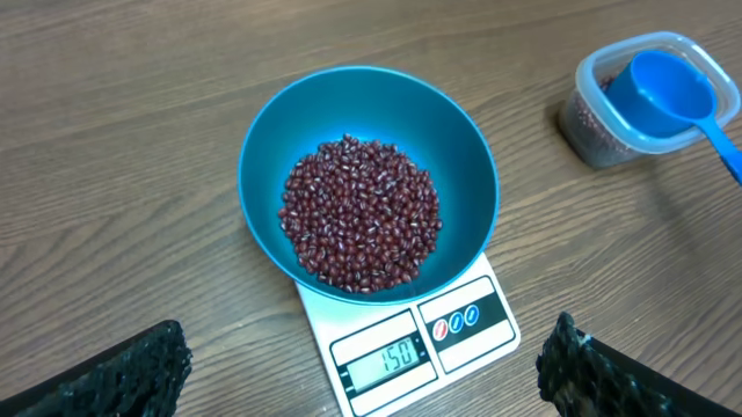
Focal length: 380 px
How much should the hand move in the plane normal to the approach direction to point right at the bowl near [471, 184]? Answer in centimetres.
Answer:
Shift 7.1 centimetres right and 3.2 centimetres down.
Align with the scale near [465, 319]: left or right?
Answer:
Right, judging by the image.
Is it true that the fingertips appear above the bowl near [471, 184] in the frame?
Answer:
No.
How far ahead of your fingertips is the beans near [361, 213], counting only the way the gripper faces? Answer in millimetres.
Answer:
174 millimetres from the fingertips.
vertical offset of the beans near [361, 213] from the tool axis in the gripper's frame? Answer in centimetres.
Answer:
Move the gripper 5.1 centimetres down.
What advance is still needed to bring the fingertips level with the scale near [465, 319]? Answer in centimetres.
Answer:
Approx. 15.7 centimetres.
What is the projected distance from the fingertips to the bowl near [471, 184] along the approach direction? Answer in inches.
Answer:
That'd be 7.1 inches.
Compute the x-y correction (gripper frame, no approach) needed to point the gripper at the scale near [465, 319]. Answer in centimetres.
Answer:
Move 7.3 centimetres right and 13.6 centimetres down.
